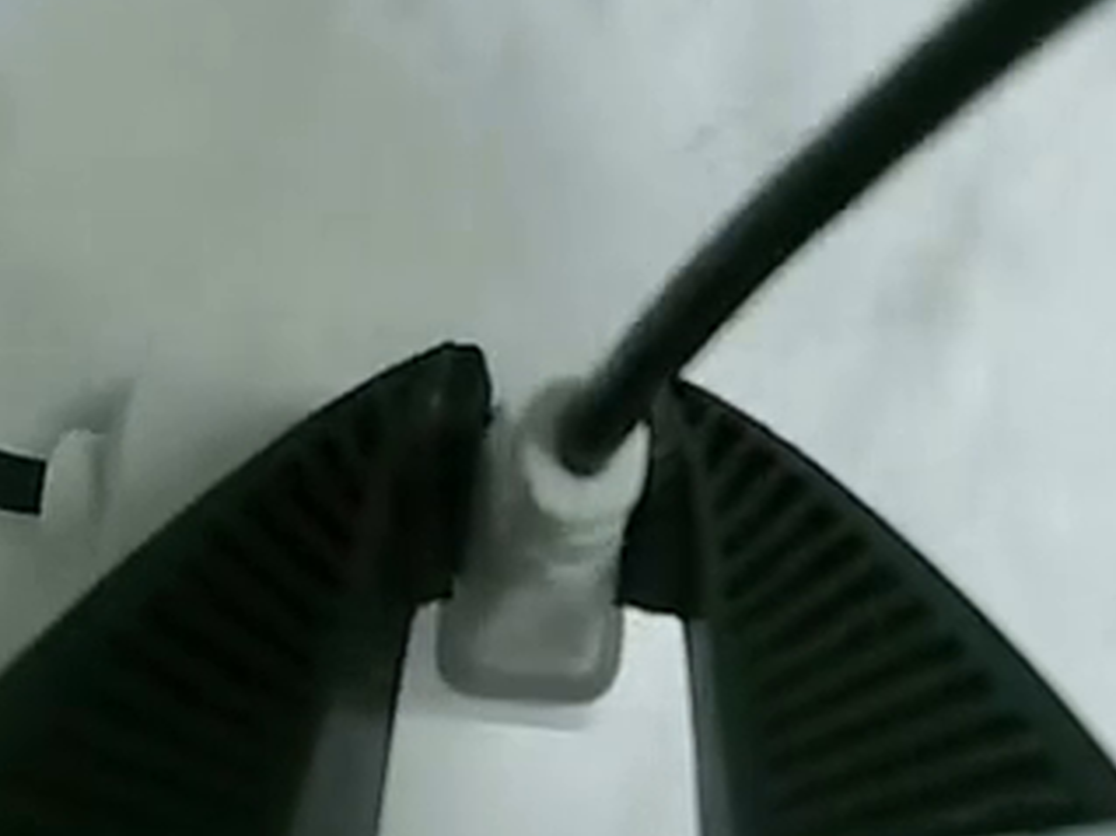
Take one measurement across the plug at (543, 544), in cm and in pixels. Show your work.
Physical size ~ 1.2 cm
Opposite edges: (474, 534), (619, 555)
Apparent size = sqrt((619 - 474)**2 + (555 - 534)**2) = 147 px
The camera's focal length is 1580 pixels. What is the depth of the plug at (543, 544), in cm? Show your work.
Distance from the camera = focal length * physical size / apparent size = 1580 * 1.2 / 147 = 12.9 cm
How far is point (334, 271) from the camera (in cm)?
15.2
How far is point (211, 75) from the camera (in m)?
0.155
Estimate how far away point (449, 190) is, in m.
0.150
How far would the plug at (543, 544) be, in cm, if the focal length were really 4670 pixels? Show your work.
Distance from the camera = focal length * physical size / apparent size = 4670 * 1.2 / 147 = 38.1 cm
